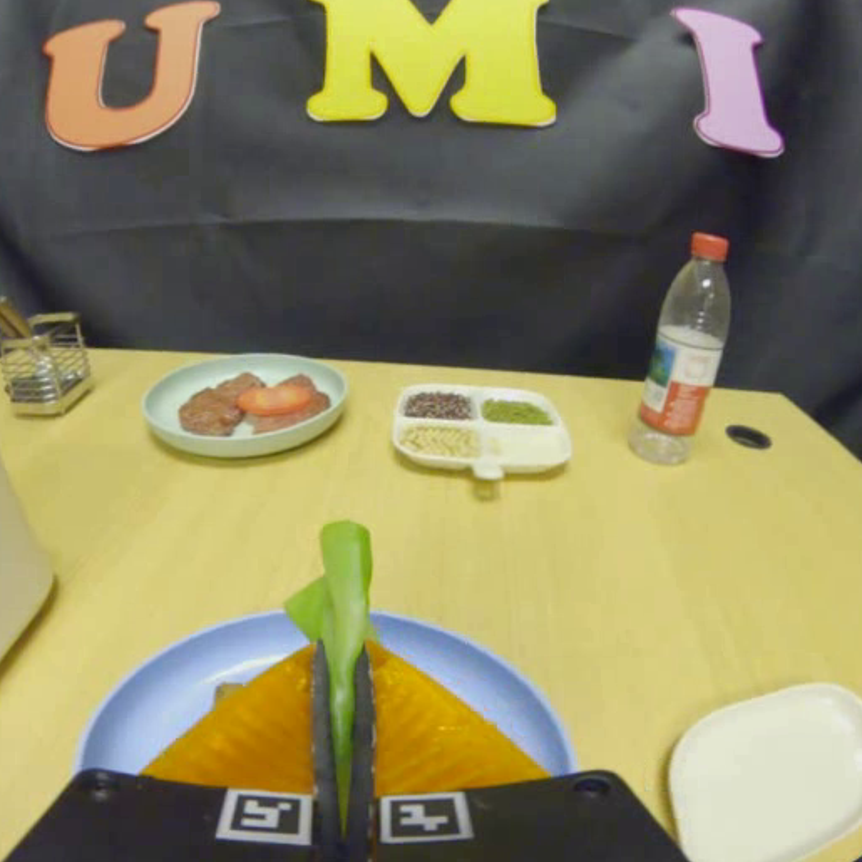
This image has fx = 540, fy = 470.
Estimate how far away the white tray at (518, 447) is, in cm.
50.7
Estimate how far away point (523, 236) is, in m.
0.703
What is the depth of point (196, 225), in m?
0.738
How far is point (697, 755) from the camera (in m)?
0.165
